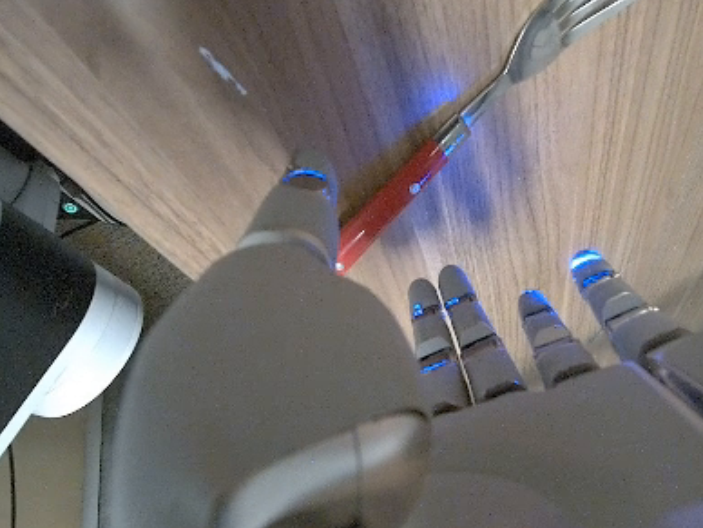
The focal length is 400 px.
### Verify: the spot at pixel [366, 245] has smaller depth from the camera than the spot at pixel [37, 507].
Yes.

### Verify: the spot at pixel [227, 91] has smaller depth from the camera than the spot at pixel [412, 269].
Yes.

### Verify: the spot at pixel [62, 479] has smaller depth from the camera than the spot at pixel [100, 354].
No.

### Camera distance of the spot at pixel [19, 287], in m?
0.395 m from the camera.

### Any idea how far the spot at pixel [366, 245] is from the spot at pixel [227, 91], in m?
Approximately 0.086 m.

